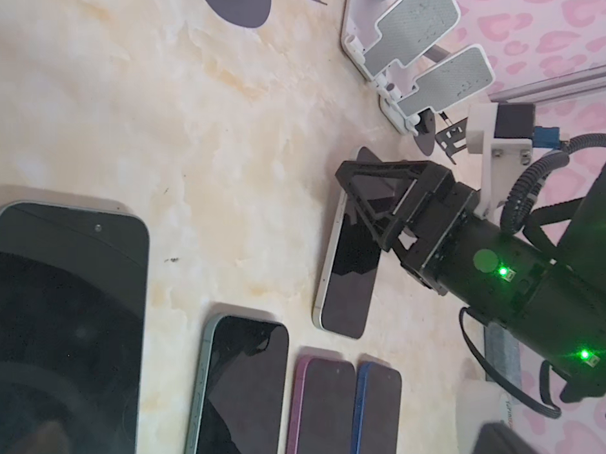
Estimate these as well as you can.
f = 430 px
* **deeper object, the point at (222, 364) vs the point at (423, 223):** The point at (423, 223).
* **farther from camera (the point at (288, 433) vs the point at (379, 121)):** The point at (379, 121).
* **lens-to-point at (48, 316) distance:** 177mm.
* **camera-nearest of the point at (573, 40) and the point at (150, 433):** The point at (150, 433).
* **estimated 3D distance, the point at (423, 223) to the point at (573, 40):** 646mm.
